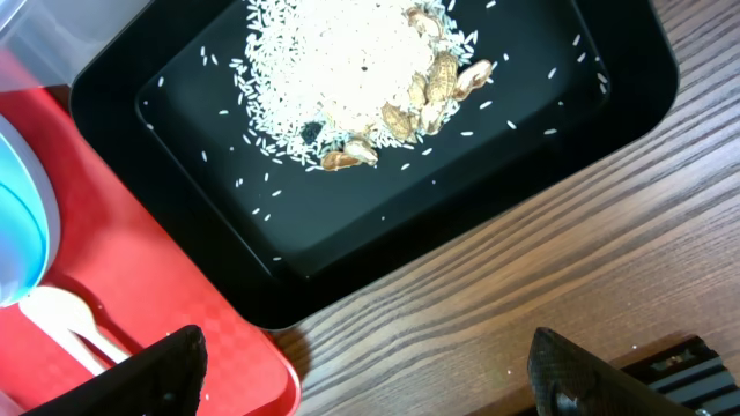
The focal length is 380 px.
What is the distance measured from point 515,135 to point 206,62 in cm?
19.0

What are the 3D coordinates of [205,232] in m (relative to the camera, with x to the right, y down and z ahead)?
(-0.106, 0.017, 0.245)

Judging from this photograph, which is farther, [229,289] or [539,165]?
[229,289]

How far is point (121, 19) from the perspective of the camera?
0.218m

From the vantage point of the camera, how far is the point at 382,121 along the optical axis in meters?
0.222

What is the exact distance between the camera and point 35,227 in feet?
0.868

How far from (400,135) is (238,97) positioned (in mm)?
103

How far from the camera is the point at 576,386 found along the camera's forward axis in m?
0.074

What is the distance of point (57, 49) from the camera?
0.731 feet

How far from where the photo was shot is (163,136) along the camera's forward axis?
24.5 centimetres

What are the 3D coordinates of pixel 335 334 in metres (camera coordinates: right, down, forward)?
(-0.024, 0.099, 0.290)

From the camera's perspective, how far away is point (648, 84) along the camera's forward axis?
18.1cm

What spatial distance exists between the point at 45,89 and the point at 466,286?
309 millimetres

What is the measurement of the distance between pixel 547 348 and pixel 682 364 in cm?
25.3

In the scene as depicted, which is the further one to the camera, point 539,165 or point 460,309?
point 460,309

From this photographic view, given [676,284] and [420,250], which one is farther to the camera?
[676,284]

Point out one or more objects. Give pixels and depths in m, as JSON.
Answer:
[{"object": "scraps", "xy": [360, 80], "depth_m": 0.213}, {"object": "wooden table", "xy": [555, 266], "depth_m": 0.250}, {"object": "black tray", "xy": [174, 104], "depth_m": 0.237}]

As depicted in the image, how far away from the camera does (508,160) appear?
22.5 cm
